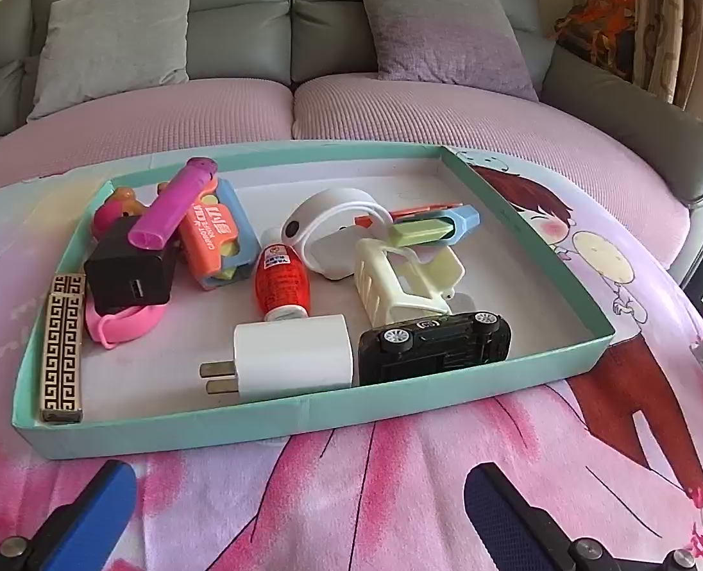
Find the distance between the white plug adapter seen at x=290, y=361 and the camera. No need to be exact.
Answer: Seen from the camera, the white plug adapter seen at x=290, y=361 lies at a depth of 14 centimeters.
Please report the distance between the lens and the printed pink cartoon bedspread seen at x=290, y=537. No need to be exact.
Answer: The printed pink cartoon bedspread seen at x=290, y=537 appears at a camera distance of 12 centimeters.
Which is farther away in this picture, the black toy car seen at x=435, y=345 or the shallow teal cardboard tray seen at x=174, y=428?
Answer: When the black toy car seen at x=435, y=345 and the shallow teal cardboard tray seen at x=174, y=428 are compared by camera distance, the farther is the black toy car.
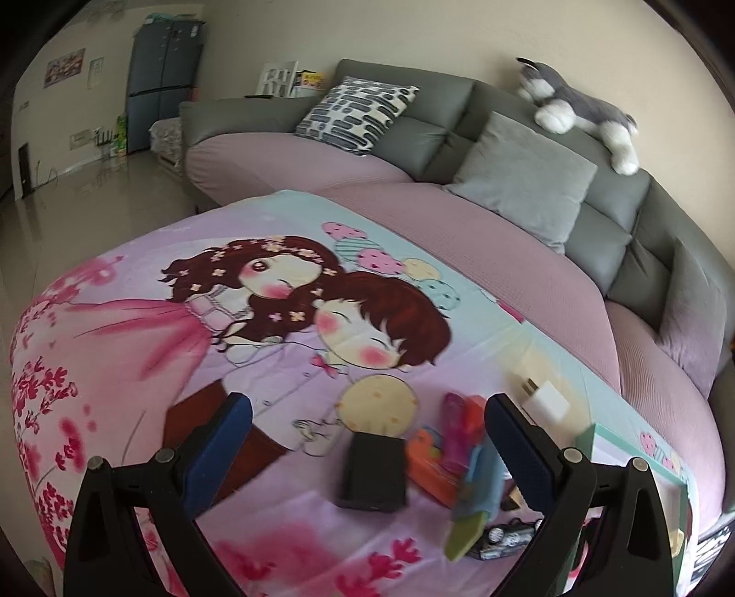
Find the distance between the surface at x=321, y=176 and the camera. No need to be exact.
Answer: Seen from the camera, the surface at x=321, y=176 lies at a depth of 67 centimeters.
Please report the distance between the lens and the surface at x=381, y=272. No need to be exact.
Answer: The surface at x=381, y=272 appears at a camera distance of 35 centimeters.
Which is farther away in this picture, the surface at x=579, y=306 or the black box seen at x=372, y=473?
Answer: When the surface at x=579, y=306 and the black box seen at x=372, y=473 are compared by camera distance, the farther is the surface at x=579, y=306.
